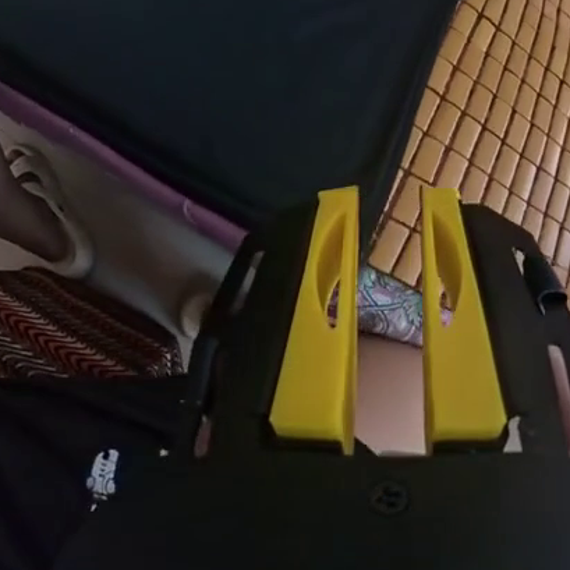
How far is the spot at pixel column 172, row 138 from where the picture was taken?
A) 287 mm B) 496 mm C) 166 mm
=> A
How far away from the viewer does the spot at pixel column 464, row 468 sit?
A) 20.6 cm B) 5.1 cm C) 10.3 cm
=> B
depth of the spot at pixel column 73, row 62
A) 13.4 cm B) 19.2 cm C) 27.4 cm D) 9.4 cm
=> C
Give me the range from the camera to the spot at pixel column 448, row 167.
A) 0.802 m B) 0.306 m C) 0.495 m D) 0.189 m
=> B
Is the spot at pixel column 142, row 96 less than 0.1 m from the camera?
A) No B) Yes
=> A
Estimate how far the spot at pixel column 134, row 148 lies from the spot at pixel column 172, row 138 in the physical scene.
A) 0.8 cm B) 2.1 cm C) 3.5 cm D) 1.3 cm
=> C
